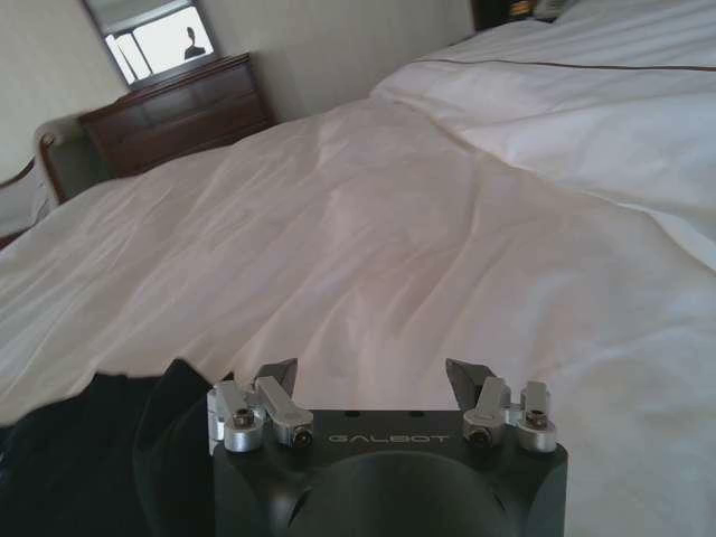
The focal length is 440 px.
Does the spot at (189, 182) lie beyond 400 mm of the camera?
yes
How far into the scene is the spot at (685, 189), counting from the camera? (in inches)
12.8 in
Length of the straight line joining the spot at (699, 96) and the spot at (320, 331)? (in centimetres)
36.4 cm
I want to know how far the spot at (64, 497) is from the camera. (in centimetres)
30.6 cm
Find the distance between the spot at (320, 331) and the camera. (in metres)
0.390 m
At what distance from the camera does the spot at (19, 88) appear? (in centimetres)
297.1 cm
